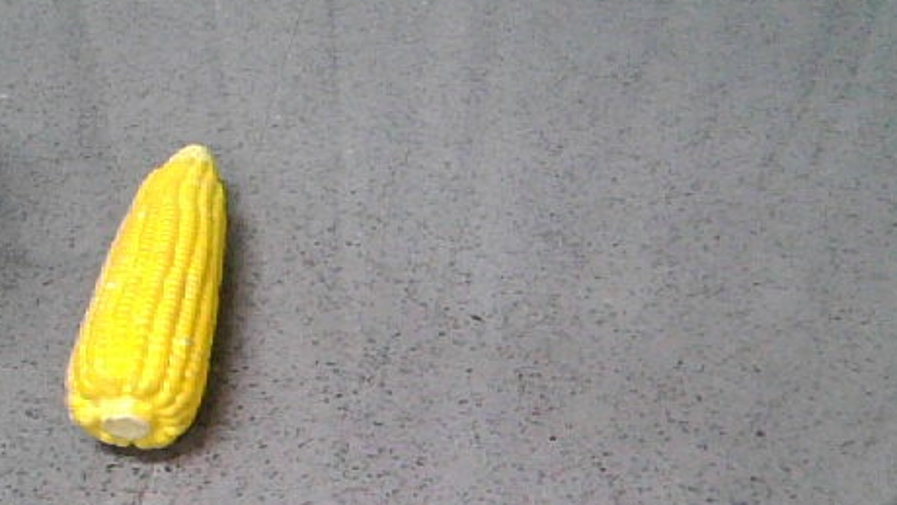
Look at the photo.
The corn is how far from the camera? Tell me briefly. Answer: Close to 36 centimetres.
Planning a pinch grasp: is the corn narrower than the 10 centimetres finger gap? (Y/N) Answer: Y
